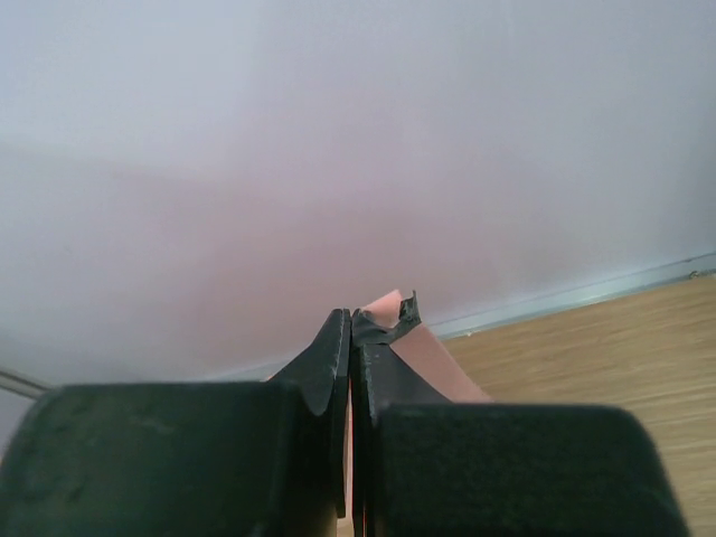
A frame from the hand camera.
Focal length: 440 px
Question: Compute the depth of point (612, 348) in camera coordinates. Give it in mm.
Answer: 597 mm

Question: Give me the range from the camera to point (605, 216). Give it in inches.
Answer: 22.0 in

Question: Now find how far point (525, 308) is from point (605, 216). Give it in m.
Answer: 0.191 m

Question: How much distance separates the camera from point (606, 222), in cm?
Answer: 56.7 cm

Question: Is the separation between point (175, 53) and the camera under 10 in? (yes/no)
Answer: No

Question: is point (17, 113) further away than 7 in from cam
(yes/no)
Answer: Yes

